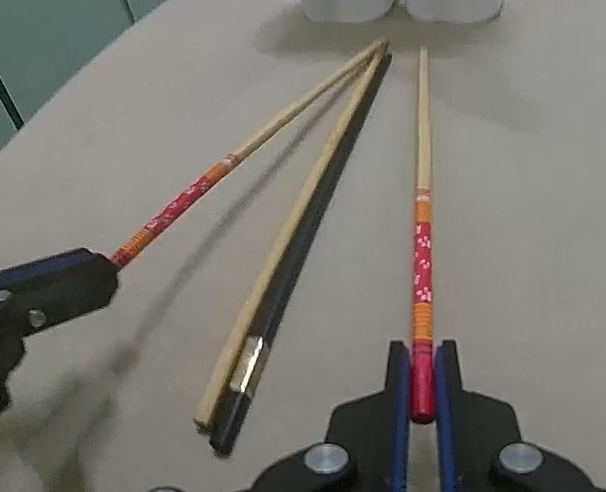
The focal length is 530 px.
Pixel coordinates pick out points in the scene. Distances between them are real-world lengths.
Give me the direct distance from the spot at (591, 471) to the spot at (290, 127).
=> 21.6 centimetres
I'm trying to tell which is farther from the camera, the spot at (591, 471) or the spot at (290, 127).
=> the spot at (290, 127)
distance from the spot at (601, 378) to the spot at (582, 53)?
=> 20.9 centimetres
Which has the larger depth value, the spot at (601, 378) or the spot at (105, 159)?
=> the spot at (105, 159)
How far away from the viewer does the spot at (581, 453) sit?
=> 12.6 centimetres
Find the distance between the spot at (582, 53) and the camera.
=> 25.8 centimetres
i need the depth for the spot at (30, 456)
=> 17.8 centimetres
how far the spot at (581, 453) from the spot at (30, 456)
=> 19.9 centimetres
